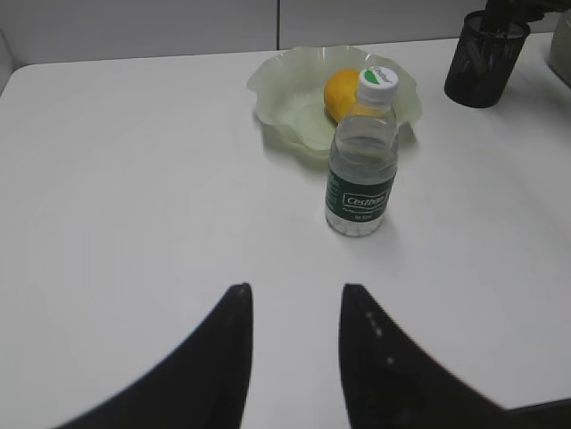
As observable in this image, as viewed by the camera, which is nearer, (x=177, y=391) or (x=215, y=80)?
(x=177, y=391)

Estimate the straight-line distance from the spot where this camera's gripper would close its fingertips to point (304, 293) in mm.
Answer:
286

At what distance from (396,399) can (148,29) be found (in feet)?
2.212

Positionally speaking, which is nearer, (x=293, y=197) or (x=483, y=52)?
(x=293, y=197)

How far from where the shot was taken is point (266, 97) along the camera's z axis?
1.792 feet

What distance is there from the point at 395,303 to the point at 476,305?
72 mm

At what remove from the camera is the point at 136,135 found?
549 millimetres

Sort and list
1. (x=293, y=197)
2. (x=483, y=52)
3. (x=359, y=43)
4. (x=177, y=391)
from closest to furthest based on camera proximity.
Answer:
(x=177, y=391)
(x=293, y=197)
(x=483, y=52)
(x=359, y=43)

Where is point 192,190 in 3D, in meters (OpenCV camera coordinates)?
(-0.103, -0.008, 0.486)

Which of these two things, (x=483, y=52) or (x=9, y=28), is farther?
(x=9, y=28)

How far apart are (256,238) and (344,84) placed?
0.229 meters

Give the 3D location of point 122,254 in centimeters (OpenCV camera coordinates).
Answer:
(-15.7, 5.4, 42.6)

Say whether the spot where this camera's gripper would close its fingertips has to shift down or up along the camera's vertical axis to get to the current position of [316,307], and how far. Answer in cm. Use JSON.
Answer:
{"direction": "down", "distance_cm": 6.5}

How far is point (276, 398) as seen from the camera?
1.110 ft

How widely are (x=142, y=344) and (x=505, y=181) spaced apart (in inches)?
16.54

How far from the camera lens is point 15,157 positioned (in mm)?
517

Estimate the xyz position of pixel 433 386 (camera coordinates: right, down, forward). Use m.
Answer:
(0.024, 0.031, 0.072)

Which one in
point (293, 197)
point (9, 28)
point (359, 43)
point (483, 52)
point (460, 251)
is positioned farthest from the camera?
point (359, 43)

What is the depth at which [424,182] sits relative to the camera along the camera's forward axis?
503 mm

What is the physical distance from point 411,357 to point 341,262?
34.6 cm

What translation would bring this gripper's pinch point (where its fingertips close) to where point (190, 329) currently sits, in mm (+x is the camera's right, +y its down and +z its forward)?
(-83, 80, 254)

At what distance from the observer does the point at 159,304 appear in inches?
15.38

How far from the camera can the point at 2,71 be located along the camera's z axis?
2.002 feet

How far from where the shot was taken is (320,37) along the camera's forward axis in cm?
70.5

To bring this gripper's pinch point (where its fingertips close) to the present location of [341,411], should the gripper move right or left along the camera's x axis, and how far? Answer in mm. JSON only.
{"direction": "right", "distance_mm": 40}

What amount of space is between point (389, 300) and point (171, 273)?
202 mm

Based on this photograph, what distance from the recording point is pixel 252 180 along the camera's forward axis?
0.499 meters
